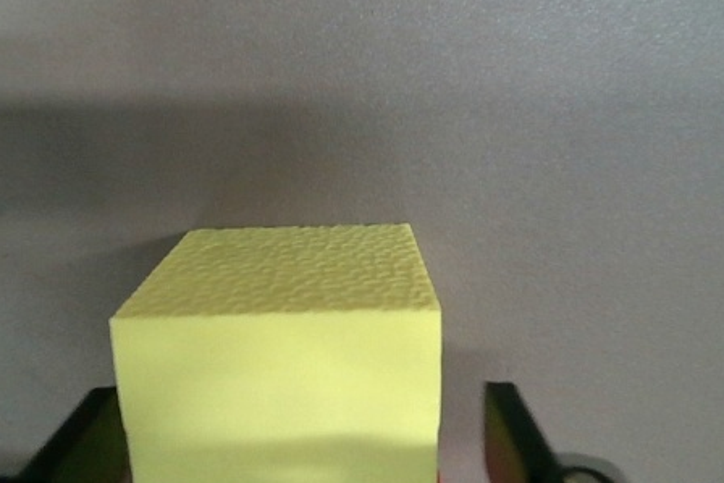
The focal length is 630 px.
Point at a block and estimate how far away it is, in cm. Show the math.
Location: (275, 349)
Opposite edges: (120, 390), (438, 390)
Size in pixels = 438 - 120 = 318 px
Real size ≈ 5.8 cm
Depth = focal length × real size / size in pixels = 630 × 5.8 / 318 = 11.5 cm
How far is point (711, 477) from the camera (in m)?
0.187
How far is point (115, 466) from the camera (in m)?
0.141
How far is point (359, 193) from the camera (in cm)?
16.9
